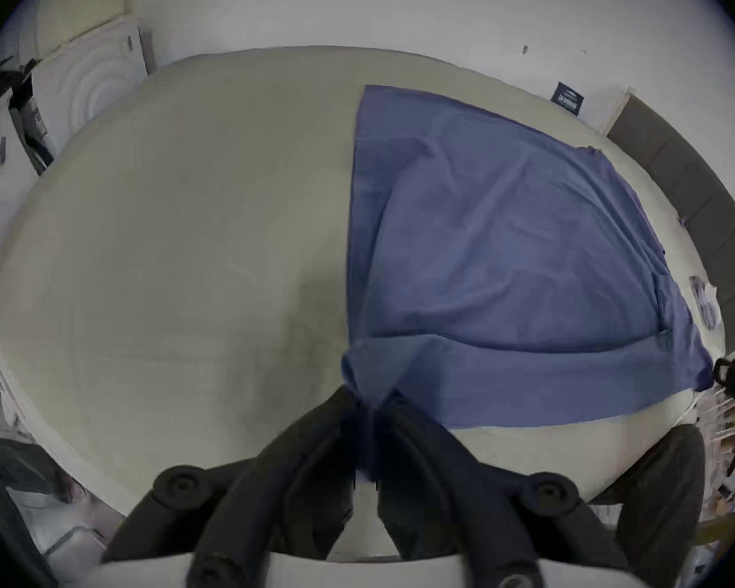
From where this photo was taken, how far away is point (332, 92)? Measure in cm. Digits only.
31.1
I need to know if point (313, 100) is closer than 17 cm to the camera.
No
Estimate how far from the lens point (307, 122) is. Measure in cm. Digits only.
25.5
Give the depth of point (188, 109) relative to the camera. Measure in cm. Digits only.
27.1
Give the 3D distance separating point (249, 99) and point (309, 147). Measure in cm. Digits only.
20.1
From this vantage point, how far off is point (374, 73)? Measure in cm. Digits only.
40.0
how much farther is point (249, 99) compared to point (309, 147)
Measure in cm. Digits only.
5.4
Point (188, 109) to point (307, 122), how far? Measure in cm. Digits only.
24.8
